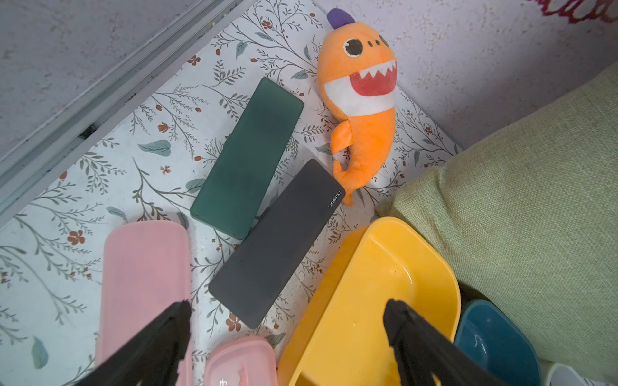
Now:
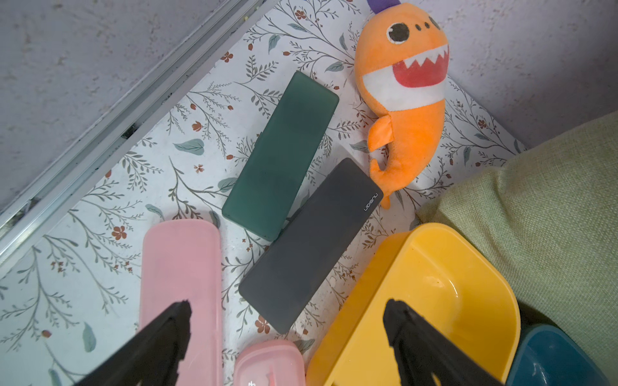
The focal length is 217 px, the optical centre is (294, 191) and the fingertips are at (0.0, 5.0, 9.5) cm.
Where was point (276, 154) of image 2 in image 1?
[244, 156]
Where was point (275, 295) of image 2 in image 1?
[246, 291]
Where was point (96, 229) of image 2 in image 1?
[49, 235]
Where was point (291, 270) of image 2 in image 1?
[261, 266]
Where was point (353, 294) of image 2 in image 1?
[321, 286]
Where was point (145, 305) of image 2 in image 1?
[106, 312]
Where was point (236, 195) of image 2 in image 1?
[204, 196]
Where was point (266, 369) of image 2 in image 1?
[238, 366]
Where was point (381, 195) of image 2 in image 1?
[344, 193]
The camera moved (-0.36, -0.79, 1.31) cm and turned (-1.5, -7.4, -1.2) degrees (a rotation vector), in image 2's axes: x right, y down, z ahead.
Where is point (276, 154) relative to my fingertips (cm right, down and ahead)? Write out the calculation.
Same point in image 1: (244, 156)
Lens distortion: small
With the camera's turn undone = (244, 156) rotated by (1.5, 7.4, 1.2) degrees = (273, 150)
Parallax in y = 150 - 154 = -4 px, too small to triangulate
Depth ≈ 25.2 cm
Right of the camera ≈ -2.1 cm
Down from the camera ≈ -4.0 cm
Offset = (right, down, depth) - fingertips = (-2.1, -4.0, 25.2) - (0.0, 5.0, 9.5) = (-2.1, -9.0, 15.7) cm
Between the fingers? no
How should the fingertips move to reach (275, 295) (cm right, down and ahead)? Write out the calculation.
Same point in image 1: (246, 291)
Lens distortion: small, but non-square pixels can throw off triangulation
Depth ≈ 22.5 cm
Right of the camera ≈ -1.9 cm
Down from the camera ≈ 10.1 cm
Offset = (right, down, depth) - fingertips = (-1.9, 10.1, 22.5) - (0.0, 5.0, 9.5) = (-1.9, 5.1, 13.0) cm
Between the fingers? no
